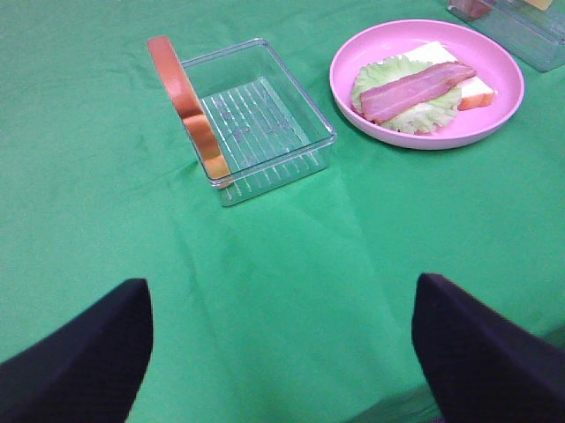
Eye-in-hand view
Projected onto the approach axis, the distance from the fingertips to the strip @ (383, 101) comes to thirty-seven centimetres.
The gripper is lined up with the toy bread slice @ (478, 94) once it moves twenty-two centimetres right and zero centimetres up.
The lateral offset of the strip @ (383, 101) from the gripper fingertips is eleven centimetres right.
Measured from the camera, the toy bread slice @ (478, 94) is forty-eight centimetres away.
